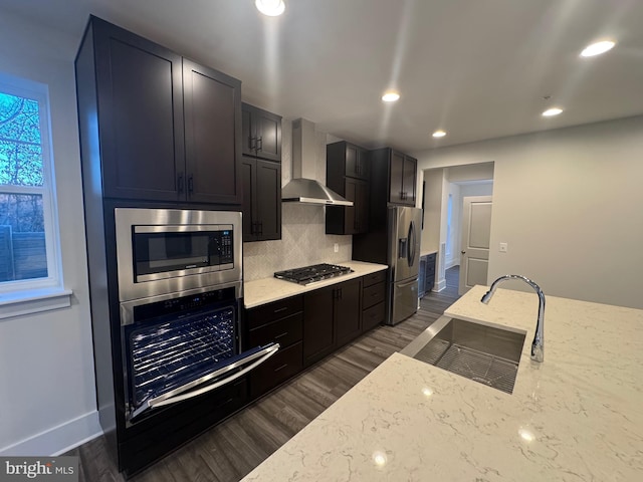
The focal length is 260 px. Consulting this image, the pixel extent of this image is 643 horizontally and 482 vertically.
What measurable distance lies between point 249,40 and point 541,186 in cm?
380

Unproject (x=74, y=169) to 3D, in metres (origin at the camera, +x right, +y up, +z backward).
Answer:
(-1.63, 0.47, -1.75)

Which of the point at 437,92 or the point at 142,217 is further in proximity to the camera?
the point at 437,92

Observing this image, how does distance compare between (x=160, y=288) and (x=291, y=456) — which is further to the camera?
(x=160, y=288)

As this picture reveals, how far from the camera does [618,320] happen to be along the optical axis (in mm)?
1706

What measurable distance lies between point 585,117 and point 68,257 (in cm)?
497

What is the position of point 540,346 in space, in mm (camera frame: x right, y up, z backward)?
(983, -477, -1190)

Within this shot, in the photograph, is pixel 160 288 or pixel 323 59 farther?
pixel 323 59

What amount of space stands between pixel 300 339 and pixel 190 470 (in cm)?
121

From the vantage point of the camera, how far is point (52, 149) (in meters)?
1.68

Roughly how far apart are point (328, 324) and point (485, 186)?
22.3 feet

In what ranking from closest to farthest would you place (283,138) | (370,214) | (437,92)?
(437,92)
(283,138)
(370,214)

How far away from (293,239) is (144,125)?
2.03m

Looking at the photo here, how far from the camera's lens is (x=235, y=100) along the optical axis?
191 cm

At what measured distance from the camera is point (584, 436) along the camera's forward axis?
0.80 m

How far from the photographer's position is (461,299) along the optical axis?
2.06 meters

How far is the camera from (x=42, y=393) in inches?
67.1

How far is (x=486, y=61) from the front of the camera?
6.25 ft

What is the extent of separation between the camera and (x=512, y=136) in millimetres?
3600

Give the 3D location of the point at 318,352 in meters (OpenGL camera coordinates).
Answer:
(-0.03, -1.19, -2.81)

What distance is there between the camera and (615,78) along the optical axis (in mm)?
2104

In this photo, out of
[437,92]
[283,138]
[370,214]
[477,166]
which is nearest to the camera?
[437,92]

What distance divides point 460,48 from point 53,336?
3.29 metres
